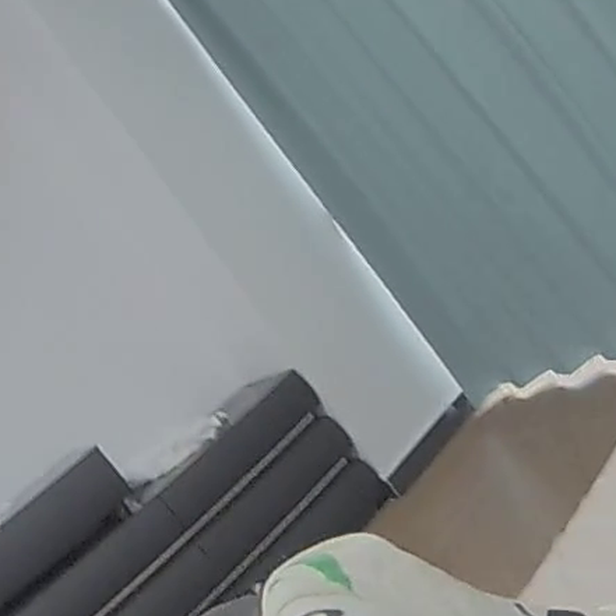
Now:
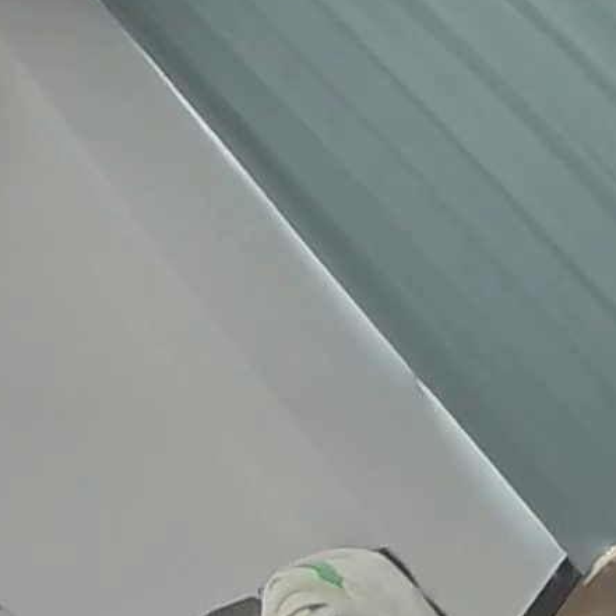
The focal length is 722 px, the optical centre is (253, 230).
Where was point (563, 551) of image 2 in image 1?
[459, 386]
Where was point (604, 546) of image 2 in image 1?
[496, 384]
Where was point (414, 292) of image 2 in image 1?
[329, 129]
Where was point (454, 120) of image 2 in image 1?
out of view
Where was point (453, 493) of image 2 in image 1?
[358, 322]
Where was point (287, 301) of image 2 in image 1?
[208, 133]
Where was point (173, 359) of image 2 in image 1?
[98, 188]
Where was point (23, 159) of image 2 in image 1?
out of view
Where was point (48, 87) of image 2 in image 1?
out of view
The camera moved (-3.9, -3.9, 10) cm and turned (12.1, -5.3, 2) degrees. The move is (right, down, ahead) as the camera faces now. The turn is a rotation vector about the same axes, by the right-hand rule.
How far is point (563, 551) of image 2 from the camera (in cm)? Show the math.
Same point in image 1: (459, 386)
Lens distortion: too large to triangulate
Depth ≈ 218.2 cm
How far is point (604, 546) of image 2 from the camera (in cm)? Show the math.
Same point in image 1: (496, 384)
Lens distortion: too large to triangulate
Depth ≈ 204.6 cm
